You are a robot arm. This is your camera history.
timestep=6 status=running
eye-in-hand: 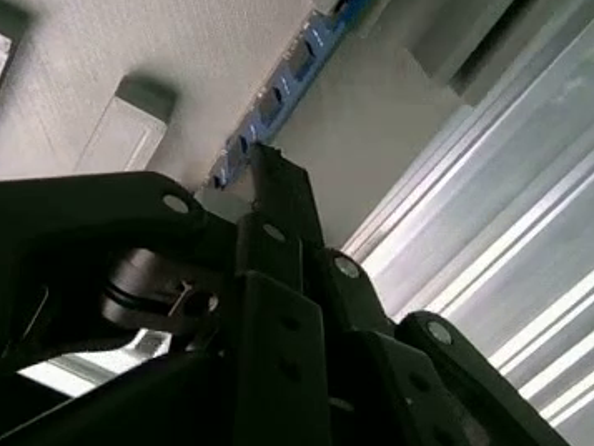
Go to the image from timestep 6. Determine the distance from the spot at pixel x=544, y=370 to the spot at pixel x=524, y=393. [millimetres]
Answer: 13
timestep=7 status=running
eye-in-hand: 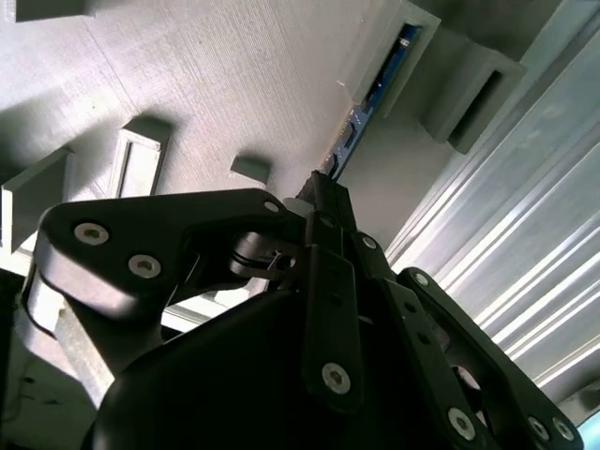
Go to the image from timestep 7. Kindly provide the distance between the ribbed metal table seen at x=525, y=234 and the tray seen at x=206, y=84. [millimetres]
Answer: 175
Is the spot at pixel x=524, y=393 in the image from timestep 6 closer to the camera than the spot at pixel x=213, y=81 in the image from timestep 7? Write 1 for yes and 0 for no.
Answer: 0
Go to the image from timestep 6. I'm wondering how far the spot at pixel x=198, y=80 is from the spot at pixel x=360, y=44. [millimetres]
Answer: 47
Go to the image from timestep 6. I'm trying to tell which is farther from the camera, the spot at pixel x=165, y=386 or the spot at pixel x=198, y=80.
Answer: spot at pixel x=198, y=80
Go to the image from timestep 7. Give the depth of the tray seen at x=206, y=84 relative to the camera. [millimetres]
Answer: 150
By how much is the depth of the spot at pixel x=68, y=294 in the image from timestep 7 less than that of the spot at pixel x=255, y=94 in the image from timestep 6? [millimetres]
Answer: 122
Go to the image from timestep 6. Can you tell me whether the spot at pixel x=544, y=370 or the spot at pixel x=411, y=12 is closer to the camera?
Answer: spot at pixel x=411, y=12
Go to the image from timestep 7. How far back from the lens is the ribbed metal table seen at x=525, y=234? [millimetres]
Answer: 196
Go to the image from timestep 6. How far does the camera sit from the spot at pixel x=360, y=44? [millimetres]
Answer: 190
